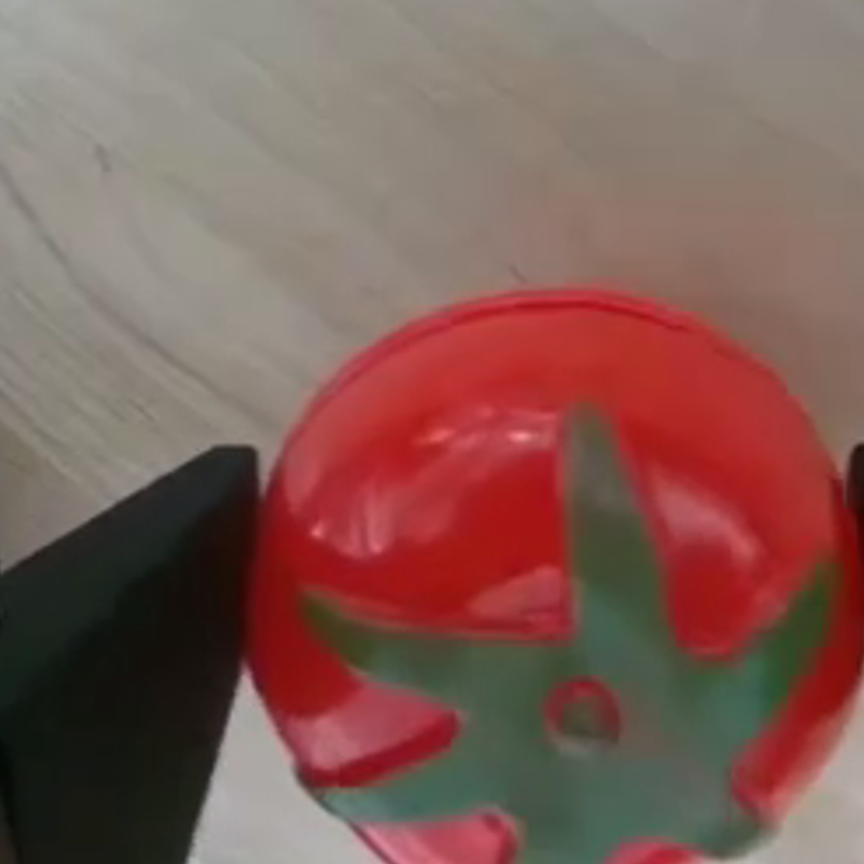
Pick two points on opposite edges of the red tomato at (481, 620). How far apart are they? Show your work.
True size ≈ 5.1 cm
Edges: (264, 699), (840, 491)
Apparent size = √((840 − 264)² + (699 − 491)²) = 612 px
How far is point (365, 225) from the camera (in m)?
0.134
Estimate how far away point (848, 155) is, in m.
0.111
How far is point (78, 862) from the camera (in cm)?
6.9
